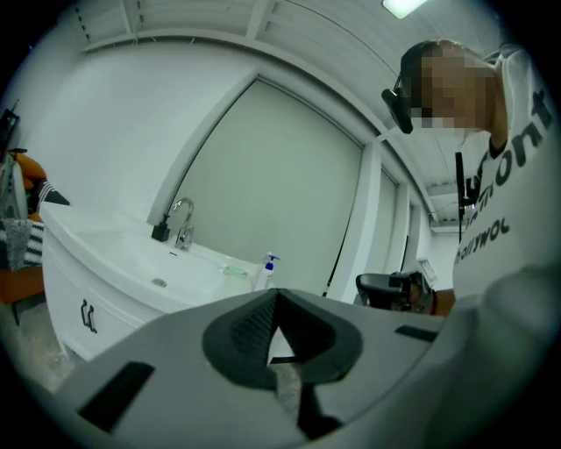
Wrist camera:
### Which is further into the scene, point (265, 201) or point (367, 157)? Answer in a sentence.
I think point (367, 157).

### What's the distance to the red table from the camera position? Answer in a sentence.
This photo doesn't show any red table.

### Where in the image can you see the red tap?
No red tap in view, so I can't say.

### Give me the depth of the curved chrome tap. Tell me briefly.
Around 21.1 inches.

